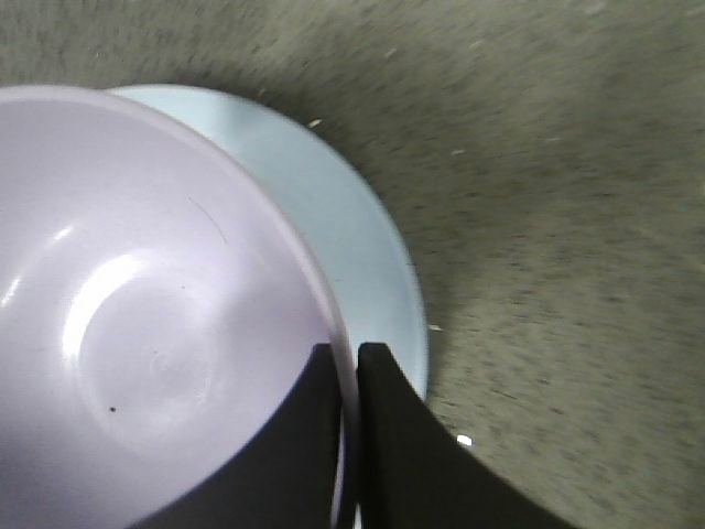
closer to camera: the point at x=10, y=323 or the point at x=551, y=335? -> point at x=10, y=323
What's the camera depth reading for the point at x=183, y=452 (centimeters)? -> 15.5
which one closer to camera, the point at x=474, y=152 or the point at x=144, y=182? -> point at x=144, y=182
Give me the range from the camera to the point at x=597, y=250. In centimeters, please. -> 25.2
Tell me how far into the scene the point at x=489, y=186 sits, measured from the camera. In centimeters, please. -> 25.4
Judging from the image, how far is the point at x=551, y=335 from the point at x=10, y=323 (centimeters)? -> 20.9
